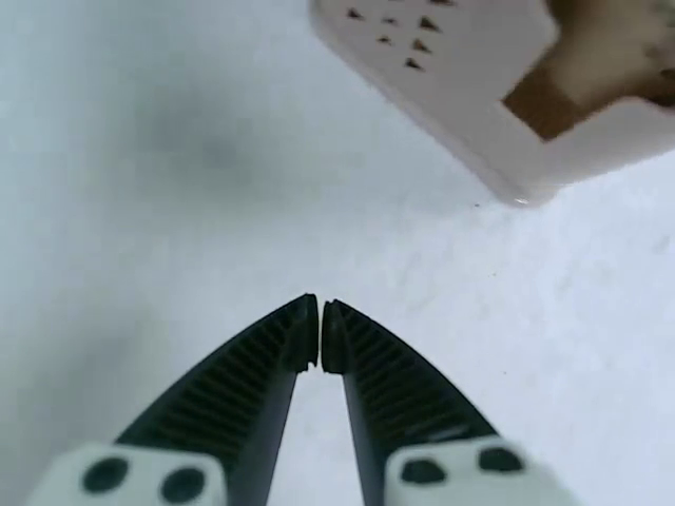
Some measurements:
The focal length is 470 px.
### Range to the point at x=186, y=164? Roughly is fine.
22 centimeters or so.

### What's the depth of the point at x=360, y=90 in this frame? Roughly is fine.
The point at x=360, y=90 sits about 23 centimeters away.

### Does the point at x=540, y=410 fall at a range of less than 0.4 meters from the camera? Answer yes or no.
Yes

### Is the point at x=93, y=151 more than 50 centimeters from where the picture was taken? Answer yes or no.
No

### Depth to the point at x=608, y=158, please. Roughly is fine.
The point at x=608, y=158 sits about 16 centimeters away.

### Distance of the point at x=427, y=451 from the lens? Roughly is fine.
Estimated at 8 centimeters.

